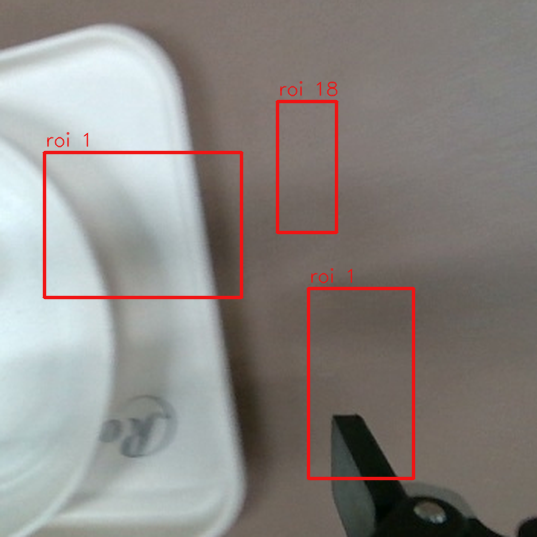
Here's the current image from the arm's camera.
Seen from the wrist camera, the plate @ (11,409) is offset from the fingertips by 75 mm to the left.
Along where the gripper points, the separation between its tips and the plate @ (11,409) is 108 mm.
